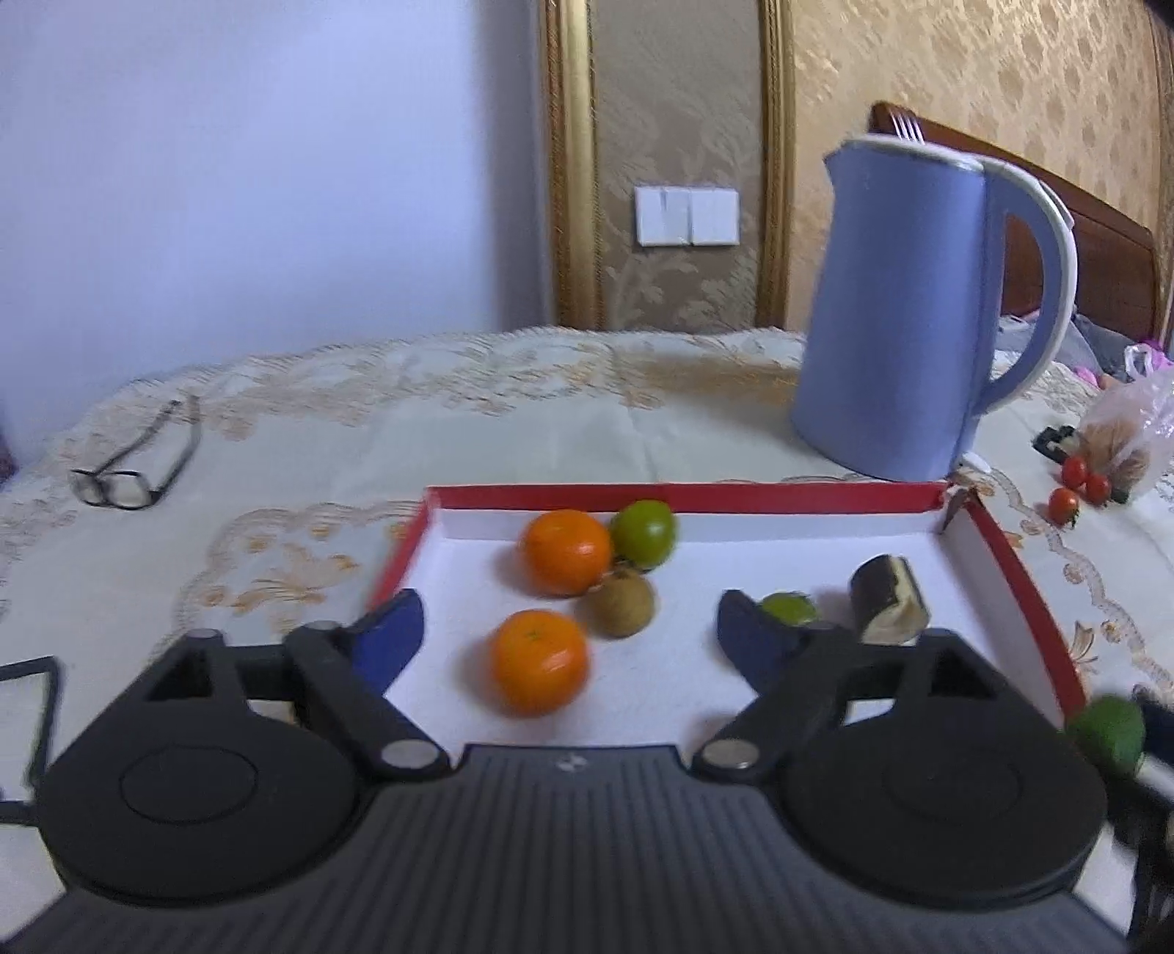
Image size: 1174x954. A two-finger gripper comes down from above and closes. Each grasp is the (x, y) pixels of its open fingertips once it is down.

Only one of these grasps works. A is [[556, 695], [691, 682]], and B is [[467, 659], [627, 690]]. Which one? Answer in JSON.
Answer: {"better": "B", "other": "finger_hits_object"}

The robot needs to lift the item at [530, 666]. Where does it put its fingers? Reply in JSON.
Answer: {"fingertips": [[467, 689], [616, 672]]}

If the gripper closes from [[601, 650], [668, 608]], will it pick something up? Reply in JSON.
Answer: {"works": true}

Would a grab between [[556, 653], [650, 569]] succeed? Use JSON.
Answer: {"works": false, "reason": "blocked"}

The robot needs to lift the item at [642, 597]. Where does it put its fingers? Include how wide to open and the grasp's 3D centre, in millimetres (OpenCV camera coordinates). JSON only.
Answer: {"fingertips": [[592, 649], [661, 596]], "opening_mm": 46, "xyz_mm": [27, 73, 246]}

